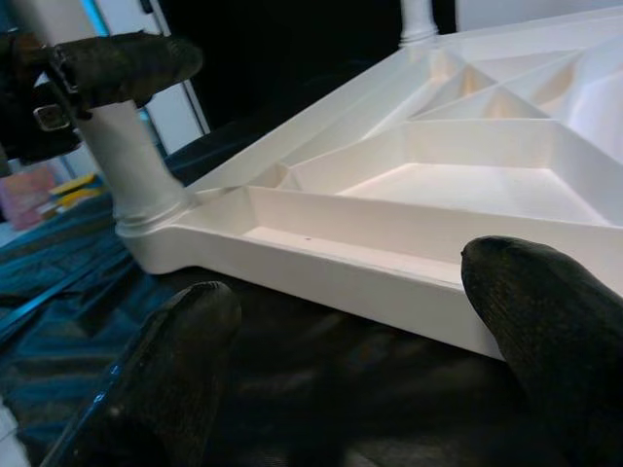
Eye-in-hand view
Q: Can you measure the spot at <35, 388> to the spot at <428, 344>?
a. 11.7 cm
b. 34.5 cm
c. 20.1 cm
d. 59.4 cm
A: c
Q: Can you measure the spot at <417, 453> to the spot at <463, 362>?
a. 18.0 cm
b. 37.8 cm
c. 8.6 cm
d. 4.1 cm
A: d
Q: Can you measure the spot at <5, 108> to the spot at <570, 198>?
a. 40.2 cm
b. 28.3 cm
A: b
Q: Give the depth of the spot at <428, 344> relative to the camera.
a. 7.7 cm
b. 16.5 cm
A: b
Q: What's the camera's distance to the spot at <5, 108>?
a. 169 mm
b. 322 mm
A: a
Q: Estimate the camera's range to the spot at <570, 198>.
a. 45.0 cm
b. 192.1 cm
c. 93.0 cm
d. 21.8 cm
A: d
